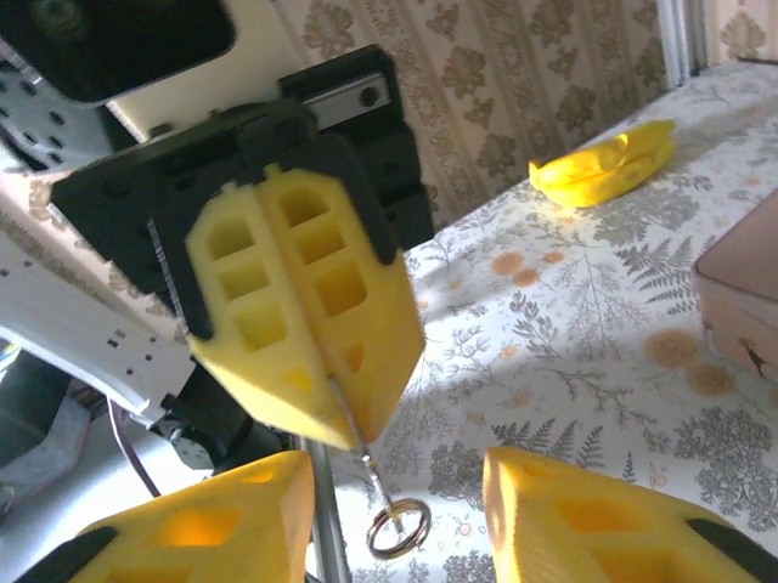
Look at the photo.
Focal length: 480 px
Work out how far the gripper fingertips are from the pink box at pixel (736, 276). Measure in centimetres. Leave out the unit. 31.7
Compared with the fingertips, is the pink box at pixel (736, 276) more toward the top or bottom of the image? top
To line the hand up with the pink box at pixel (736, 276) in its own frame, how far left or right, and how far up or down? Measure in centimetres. right: 22.8; down: 5.1
